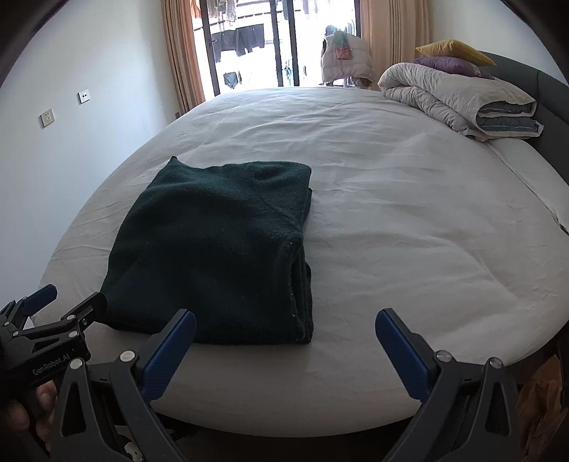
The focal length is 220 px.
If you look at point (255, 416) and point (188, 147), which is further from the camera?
point (188, 147)

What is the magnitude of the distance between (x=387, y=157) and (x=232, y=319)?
1.371 ft

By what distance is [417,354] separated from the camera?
6.6cm

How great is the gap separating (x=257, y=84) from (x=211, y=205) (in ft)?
9.656

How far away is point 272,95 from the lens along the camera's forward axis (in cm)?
99.0

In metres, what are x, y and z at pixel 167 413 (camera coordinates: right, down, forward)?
(-0.091, 0.132, 0.113)

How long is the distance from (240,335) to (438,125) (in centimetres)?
104.3

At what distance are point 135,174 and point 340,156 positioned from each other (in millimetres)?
460

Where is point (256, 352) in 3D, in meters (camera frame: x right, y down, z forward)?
(-0.022, 0.083, 0.154)

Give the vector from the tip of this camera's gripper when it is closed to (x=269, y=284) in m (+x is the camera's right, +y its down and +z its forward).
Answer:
(-0.012, -0.007, 0.030)

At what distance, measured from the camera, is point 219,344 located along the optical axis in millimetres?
158

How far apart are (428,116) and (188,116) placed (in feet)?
3.803

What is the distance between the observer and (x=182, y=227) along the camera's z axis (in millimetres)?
189

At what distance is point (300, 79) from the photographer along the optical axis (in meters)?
2.178

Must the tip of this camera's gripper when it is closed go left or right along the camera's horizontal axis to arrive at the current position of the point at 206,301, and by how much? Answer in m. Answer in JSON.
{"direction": "left", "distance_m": 0.063}

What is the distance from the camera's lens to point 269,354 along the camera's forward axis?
15.2 centimetres

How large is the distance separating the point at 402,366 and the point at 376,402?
7.9cm

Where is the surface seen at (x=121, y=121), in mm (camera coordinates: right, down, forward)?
(-1230, -926, 1093)

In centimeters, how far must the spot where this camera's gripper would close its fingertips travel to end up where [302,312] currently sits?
2.9

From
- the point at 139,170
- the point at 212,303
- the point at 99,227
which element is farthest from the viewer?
the point at 139,170

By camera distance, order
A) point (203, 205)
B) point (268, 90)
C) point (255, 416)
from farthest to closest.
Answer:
point (268, 90), point (203, 205), point (255, 416)

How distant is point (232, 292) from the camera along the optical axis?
0.536ft

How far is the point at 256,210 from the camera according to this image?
214 millimetres

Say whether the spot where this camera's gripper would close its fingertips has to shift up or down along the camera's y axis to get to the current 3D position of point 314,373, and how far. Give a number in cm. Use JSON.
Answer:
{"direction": "down", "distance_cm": 5.8}

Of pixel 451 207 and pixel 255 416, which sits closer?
pixel 255 416

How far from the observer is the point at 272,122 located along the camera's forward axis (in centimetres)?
56.7
